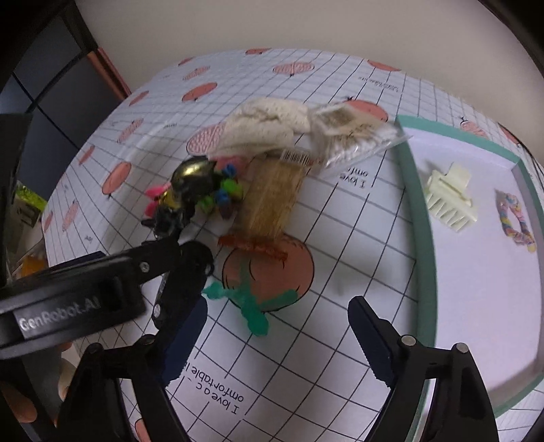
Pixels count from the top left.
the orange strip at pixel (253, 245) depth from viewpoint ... 14.9 centimetres
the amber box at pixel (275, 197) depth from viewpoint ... 15.1 centimetres
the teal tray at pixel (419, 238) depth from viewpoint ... 13.3 centimetres
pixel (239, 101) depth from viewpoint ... 25.3 centimetres
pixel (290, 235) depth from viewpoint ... 16.4 centimetres
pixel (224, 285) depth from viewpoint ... 15.8 centimetres
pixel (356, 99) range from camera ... 21.7 centimetres
